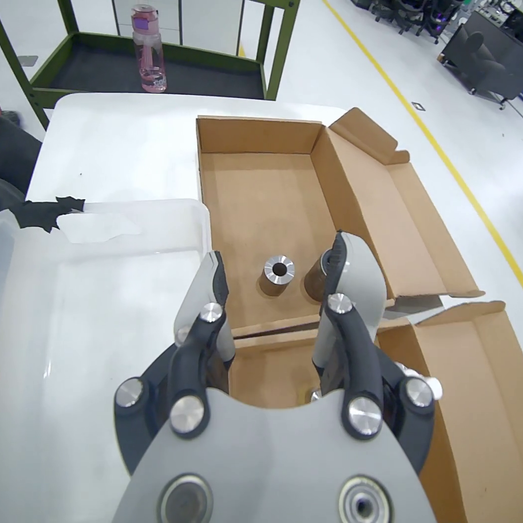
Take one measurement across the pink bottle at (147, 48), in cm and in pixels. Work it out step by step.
True size: about 7.8 cm
Edge pixels: (134, 50), (162, 47)
Size in the image = sqrt((162 - 134)^2 + (50 - 47)^2) = 28 px
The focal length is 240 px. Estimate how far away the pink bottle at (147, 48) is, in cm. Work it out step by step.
Depth = focal length * true size / size in the image = 240 * 7.8 / 28 = 66.9 cm
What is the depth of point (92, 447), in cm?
21.9
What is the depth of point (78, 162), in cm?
35.2
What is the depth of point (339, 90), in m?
1.830
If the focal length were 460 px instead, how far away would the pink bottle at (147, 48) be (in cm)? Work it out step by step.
Depth = focal length * true size / size in the image = 460 * 7.8 / 28 = 128.1 cm
